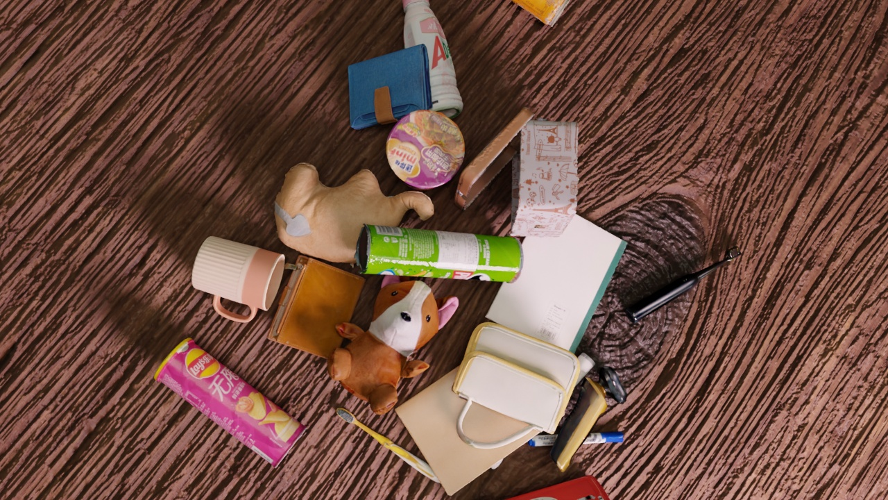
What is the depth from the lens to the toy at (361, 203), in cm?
92.4
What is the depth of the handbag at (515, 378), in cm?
91.5
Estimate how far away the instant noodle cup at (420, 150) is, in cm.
93.8
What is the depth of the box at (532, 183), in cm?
90.2
